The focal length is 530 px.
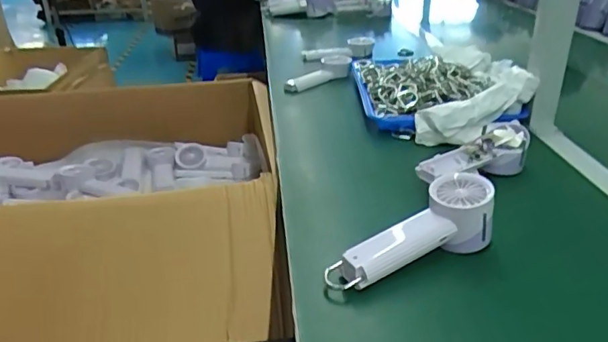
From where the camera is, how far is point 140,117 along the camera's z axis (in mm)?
1087

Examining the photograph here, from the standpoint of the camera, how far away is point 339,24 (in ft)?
5.631

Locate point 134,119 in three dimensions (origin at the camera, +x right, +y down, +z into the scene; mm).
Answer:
(-350, -107, 1094)

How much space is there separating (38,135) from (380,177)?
73.7 cm

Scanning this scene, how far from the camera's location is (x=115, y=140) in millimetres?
1127

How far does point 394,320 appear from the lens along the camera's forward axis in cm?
47.9

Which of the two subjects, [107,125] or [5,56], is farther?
[5,56]

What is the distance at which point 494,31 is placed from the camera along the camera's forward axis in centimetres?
209.8

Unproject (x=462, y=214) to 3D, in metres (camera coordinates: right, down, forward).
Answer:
(0.157, 0.043, 0.527)

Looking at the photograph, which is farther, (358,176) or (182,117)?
(182,117)

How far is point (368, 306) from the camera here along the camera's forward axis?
0.490 m

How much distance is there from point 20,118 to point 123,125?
0.200 metres

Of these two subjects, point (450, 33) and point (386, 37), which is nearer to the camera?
point (386, 37)

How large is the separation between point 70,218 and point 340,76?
1.976 ft

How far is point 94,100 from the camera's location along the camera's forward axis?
1061 millimetres

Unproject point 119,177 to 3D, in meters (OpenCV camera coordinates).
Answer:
(-0.374, 0.013, 1.072)

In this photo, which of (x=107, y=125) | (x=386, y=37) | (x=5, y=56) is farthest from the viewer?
(x=5, y=56)

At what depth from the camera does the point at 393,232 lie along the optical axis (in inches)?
20.86

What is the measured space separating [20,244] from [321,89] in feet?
1.954

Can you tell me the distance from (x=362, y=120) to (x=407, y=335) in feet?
1.519

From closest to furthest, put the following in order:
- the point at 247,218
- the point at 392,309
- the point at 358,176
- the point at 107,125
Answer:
the point at 392,309 < the point at 247,218 < the point at 358,176 < the point at 107,125

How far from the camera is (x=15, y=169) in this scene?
1030mm

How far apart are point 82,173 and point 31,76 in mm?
1036
